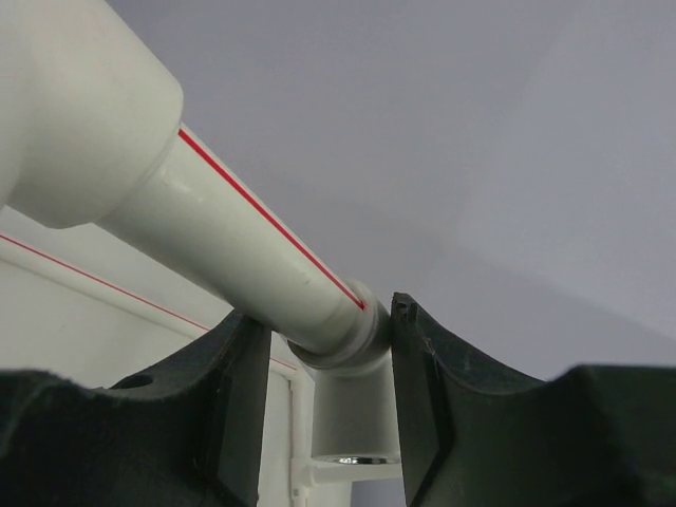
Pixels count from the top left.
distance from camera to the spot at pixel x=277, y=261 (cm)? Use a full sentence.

The spot at pixel x=277, y=261 has a depth from the camera of 10.8 cm.

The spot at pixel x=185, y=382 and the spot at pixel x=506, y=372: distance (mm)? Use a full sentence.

A string stretched from the spot at pixel x=185, y=382 to the spot at pixel x=506, y=372 would measure 61 mm.

